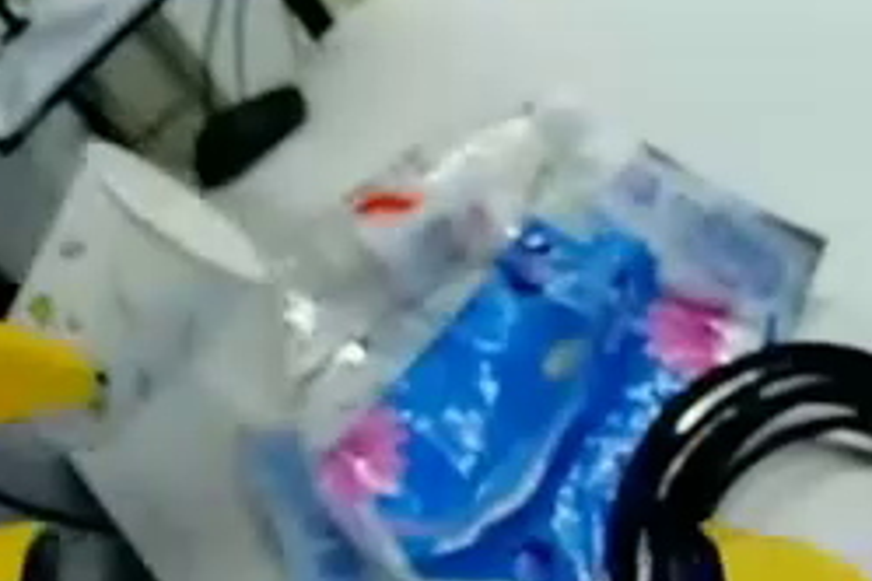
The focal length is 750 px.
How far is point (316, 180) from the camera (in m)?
0.460
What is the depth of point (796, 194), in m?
0.252
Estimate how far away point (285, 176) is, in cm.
48.9
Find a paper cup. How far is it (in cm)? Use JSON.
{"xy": [138, 278], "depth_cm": 19.6}
